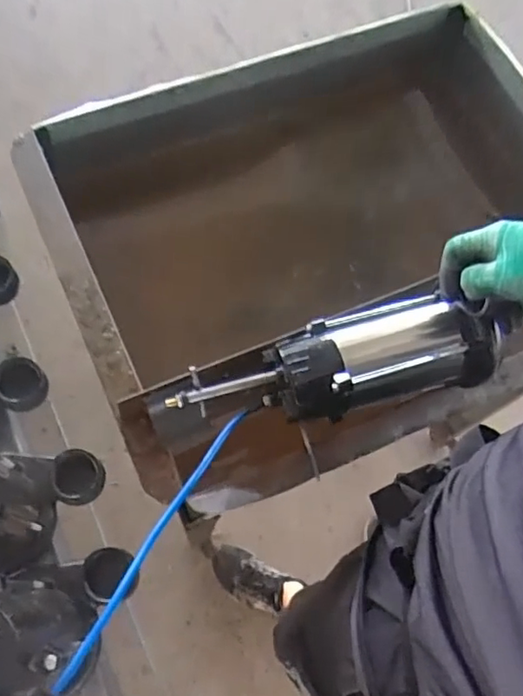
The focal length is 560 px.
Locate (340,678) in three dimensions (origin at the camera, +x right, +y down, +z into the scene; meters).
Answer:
(0.078, 0.332, 0.533)

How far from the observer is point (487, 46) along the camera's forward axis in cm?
93.8

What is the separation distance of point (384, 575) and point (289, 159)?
0.82 meters

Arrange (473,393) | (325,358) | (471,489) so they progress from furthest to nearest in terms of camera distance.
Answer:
1. (473,393)
2. (325,358)
3. (471,489)

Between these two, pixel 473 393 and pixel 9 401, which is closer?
pixel 9 401

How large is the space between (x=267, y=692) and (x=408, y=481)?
1022 mm

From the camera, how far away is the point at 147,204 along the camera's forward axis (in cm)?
102.2

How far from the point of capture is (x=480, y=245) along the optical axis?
0.56 meters

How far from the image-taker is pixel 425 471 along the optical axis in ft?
1.71

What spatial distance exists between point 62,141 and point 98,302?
0.28 metres

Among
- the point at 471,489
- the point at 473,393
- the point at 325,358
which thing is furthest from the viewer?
the point at 473,393

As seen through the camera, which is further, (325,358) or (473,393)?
(473,393)

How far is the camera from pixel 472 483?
1.412 feet

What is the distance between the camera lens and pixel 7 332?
147.8 cm

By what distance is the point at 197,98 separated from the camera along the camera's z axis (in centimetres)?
86.8

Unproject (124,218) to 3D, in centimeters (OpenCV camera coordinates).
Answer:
(-24.3, -21.8, 100.8)

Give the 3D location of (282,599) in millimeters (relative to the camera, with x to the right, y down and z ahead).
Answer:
(43, 543, 1154)

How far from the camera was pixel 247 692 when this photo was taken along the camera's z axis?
49.02 inches

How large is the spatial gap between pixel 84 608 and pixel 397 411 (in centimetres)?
40.7

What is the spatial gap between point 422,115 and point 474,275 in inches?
25.34

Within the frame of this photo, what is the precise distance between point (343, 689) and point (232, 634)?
2.791 ft

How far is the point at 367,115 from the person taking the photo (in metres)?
1.06

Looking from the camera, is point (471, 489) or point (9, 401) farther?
point (9, 401)
